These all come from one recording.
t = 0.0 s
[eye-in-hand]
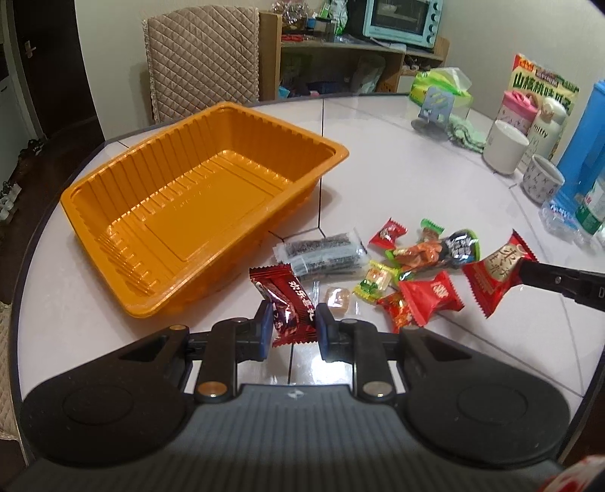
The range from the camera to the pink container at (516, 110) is 0.42 m.
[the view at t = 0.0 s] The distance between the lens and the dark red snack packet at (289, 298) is 0.16 m.
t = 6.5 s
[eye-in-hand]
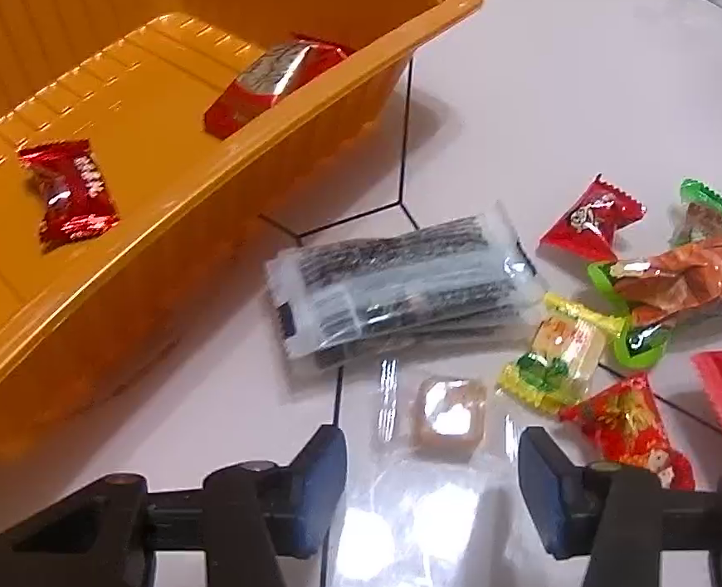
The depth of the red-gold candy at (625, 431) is 0.18 m.
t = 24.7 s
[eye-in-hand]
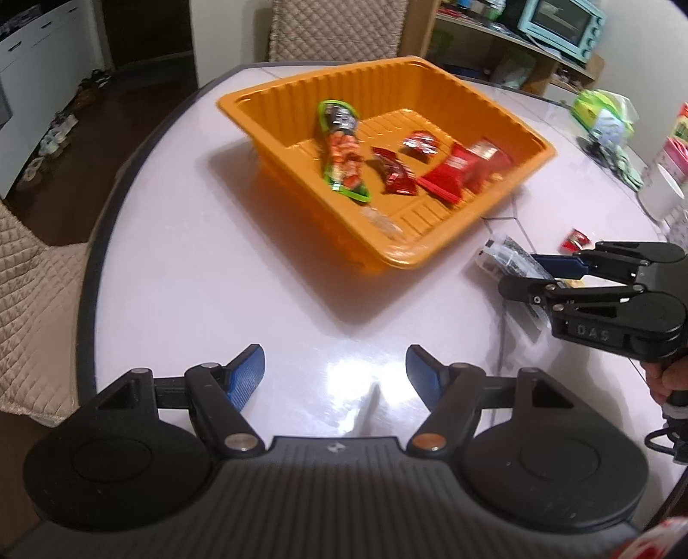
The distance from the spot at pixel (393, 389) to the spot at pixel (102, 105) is 2.56 m.
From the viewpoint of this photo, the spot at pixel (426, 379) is 0.11 m away.
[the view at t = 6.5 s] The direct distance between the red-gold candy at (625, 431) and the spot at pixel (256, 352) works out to 0.12 m.
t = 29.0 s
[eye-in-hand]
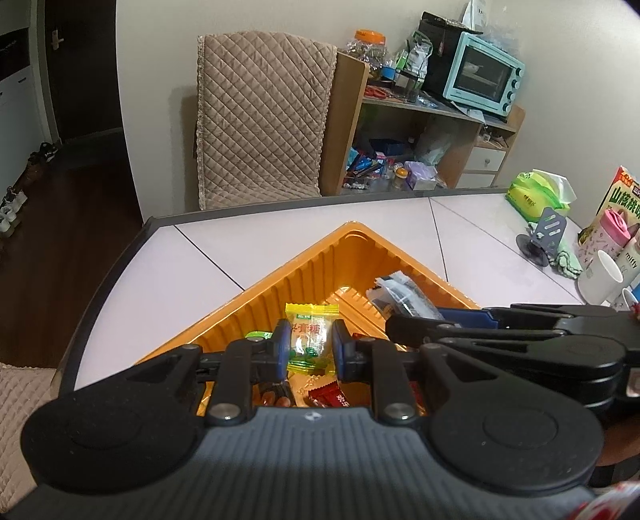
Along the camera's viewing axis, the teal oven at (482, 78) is 0.95 m out.
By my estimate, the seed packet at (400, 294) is 0.19 m from the camera.
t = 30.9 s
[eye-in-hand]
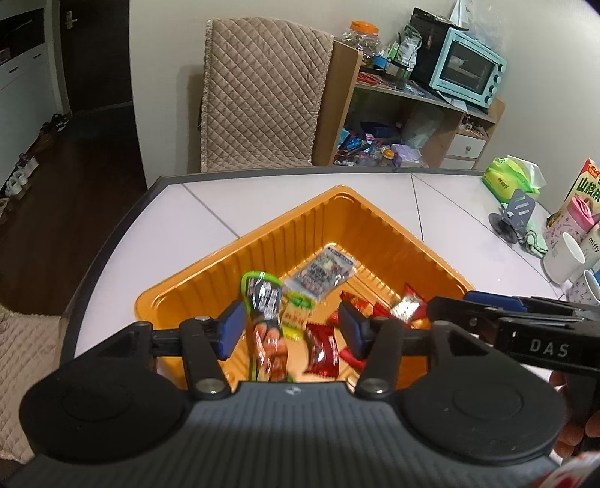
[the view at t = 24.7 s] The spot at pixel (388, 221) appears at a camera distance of 0.25 m.
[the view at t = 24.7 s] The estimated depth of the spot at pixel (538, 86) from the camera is 0.95 m.
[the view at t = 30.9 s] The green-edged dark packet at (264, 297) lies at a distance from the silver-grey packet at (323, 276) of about 0.07 m.
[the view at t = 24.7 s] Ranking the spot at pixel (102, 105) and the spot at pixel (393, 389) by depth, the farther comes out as the spot at pixel (102, 105).
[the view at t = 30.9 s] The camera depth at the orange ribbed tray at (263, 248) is 0.27 m.
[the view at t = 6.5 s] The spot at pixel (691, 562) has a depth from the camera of 0.17 m.
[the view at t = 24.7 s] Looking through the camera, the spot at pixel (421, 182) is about 0.29 m away.
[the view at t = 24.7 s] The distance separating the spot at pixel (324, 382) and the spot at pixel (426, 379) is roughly 0.10 m.
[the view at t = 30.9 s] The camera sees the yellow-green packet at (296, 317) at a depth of 0.27 m.
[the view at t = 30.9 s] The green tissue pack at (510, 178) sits 0.51 m from the camera.
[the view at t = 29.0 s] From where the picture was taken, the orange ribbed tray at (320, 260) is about 0.29 m away.
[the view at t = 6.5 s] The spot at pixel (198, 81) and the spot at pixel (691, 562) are 0.30 m apart.
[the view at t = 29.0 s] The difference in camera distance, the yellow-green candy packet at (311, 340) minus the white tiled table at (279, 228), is -0.26 m.
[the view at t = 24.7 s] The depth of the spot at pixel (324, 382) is 0.19 m.
